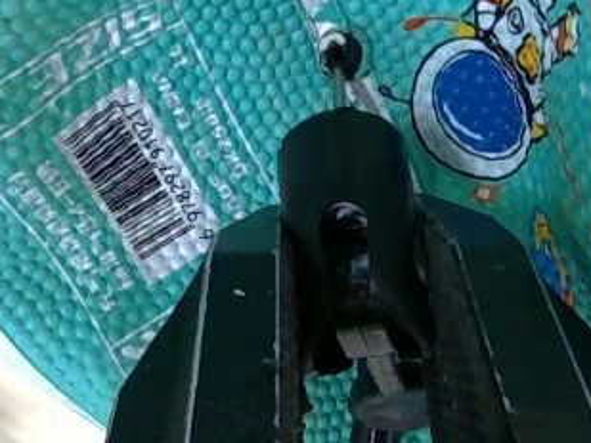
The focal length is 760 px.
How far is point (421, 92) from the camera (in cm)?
11.5
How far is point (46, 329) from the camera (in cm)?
11.2
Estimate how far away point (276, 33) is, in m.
0.112
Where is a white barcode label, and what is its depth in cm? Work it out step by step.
Position in the image: (119, 149)
Edge pixels: (92, 107), (189, 261)
Apparent span = √((189 − 92)² + (261 − 107)²) = 182 px
True span ≈ 2.7 cm
Depth = focal length × true span / apparent span = 760 × 2.7 / 182 = 11.3 cm
